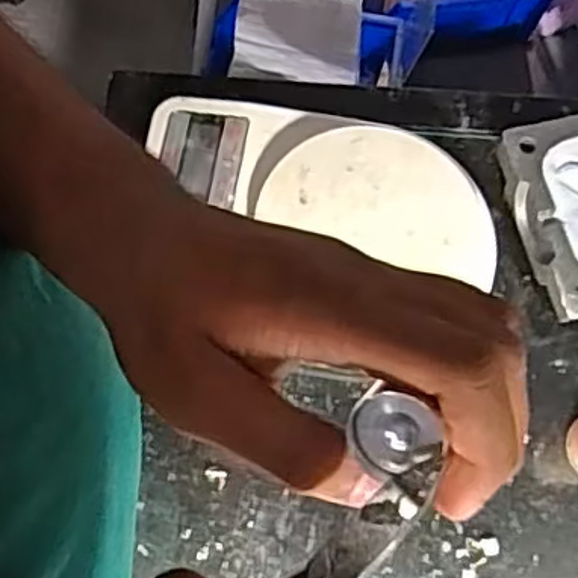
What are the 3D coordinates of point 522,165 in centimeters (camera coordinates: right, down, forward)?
(15.1, -8.0, 56.0)

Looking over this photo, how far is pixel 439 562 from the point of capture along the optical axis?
0.517 meters

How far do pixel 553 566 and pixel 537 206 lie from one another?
217 mm

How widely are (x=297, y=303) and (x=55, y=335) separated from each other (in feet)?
0.332

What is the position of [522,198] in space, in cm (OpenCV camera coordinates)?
(14.7, -5.7, 54.8)

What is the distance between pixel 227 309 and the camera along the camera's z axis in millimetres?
239

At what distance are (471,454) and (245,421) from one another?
59 millimetres

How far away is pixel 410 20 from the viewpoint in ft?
2.417

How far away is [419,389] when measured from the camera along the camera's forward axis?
22.2 centimetres

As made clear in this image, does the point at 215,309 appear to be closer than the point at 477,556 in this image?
Yes

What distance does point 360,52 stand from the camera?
74.4cm

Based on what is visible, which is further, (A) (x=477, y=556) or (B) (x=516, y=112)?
(B) (x=516, y=112)

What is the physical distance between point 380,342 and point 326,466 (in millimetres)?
36

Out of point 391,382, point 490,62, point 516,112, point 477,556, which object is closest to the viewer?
point 391,382

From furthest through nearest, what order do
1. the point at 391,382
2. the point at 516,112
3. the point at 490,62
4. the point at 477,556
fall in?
the point at 490,62 → the point at 516,112 → the point at 477,556 → the point at 391,382

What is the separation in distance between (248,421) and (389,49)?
1.933 ft

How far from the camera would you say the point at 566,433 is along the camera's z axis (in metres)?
0.546

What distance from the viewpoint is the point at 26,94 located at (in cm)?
30.1

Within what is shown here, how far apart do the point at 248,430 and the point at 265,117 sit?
1.205 feet

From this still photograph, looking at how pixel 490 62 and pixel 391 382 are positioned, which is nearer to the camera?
pixel 391 382

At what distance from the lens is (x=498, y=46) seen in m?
0.835

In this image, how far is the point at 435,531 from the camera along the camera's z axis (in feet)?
1.711

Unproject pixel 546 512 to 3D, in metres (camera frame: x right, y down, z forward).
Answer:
(0.153, 0.133, 0.530)
